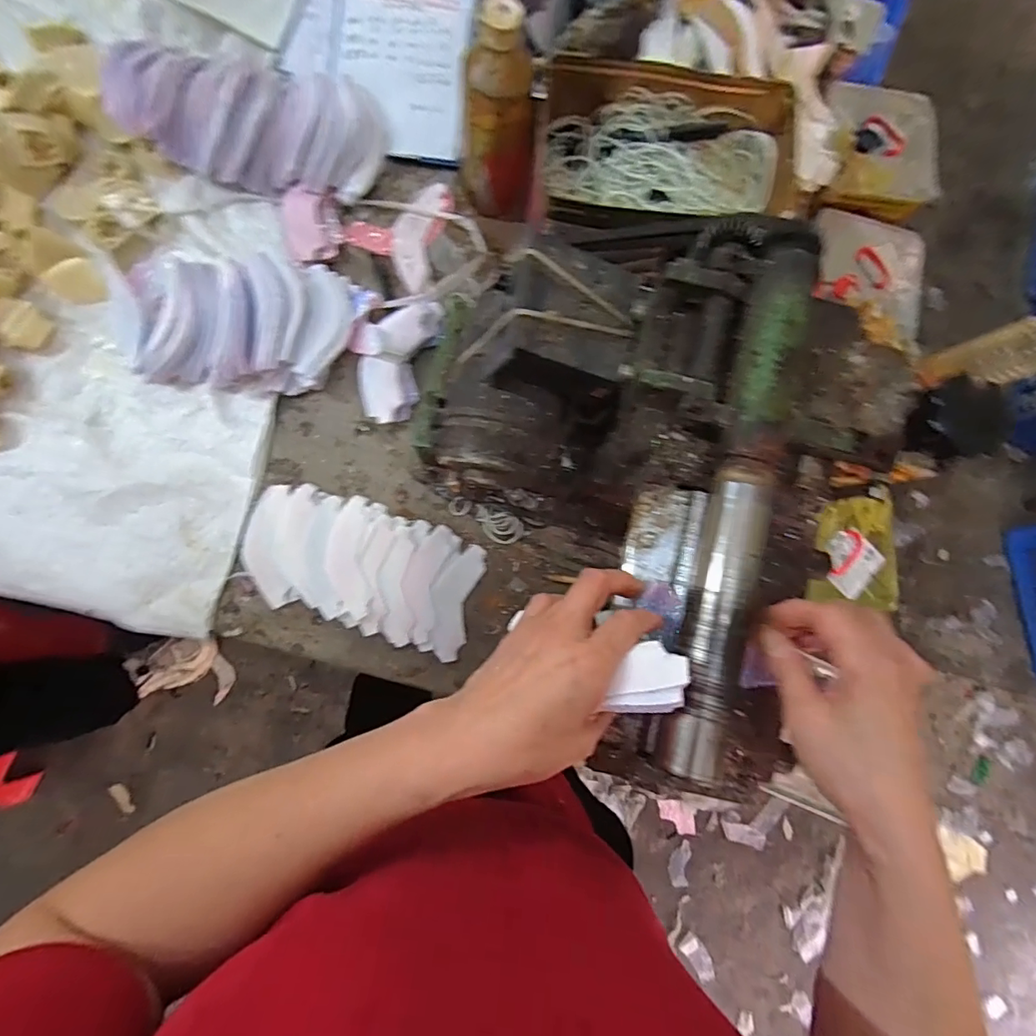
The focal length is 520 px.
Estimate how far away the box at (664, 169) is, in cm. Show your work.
Edge pixels: (545, 138), (793, 154)
Actual size ≈ 22.8 cm
Size in the image = √((793 − 545)² + (154 − 138)²) = 249 px
Distance = focal length × actual size ÷ size in the image = 520 × 22.8 ÷ 249 = 47.6 cm
